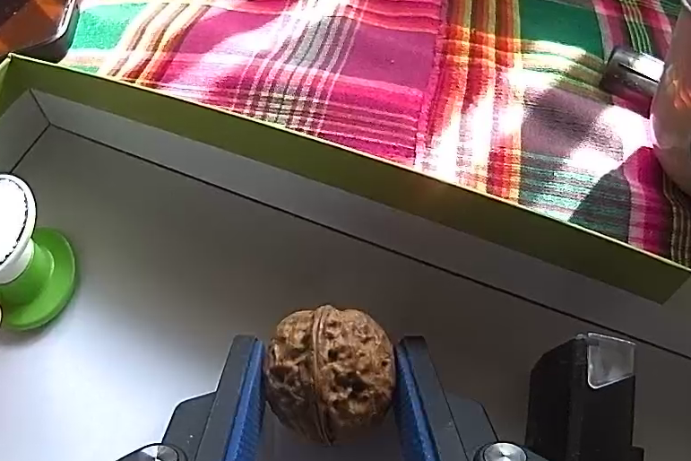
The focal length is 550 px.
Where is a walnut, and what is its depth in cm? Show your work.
Pixel: (329, 374)
Endpoints: (324, 304), (334, 443)
Span in the image = √((334 − 324)² + (443 − 304)²) = 139 px
Physical span ≈ 2.9 cm
Distance = focal length × physical span / span in the image = 550 × 2.9 / 139 = 11.5 cm
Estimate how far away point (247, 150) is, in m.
0.139
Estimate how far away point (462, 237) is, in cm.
12.6
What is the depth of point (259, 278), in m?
0.145
